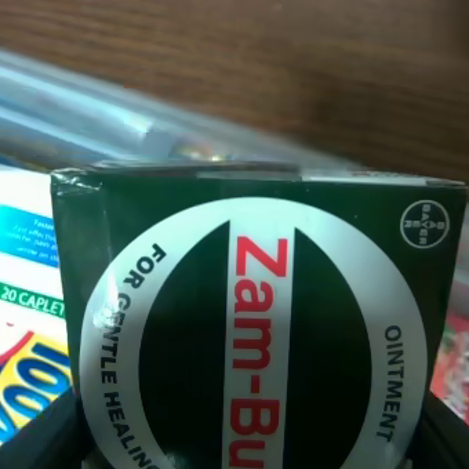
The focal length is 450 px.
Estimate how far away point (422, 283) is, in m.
0.068
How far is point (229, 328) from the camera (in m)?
0.069
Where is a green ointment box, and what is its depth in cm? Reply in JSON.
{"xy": [258, 275], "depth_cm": 6.7}
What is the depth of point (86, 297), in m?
0.068
